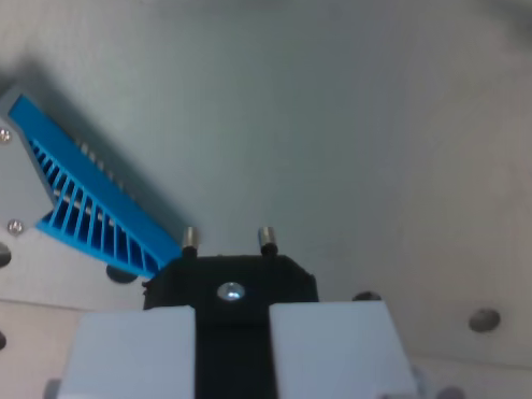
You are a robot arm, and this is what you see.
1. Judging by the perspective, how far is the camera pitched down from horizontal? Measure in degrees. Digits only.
59
